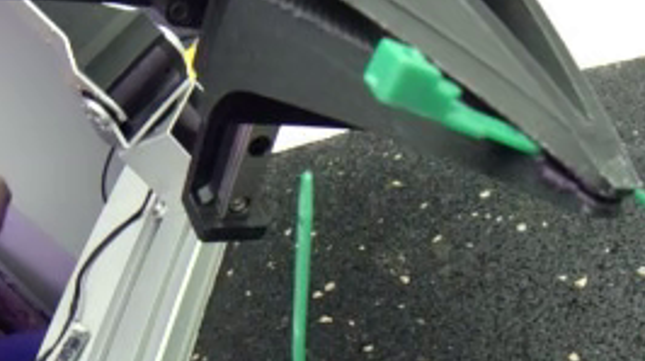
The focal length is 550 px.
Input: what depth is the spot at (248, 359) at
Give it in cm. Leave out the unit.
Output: 31.4
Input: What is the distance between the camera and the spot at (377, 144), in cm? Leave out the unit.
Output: 39.6
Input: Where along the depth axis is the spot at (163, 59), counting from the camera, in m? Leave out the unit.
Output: 0.376
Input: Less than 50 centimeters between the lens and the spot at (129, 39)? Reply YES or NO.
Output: YES.
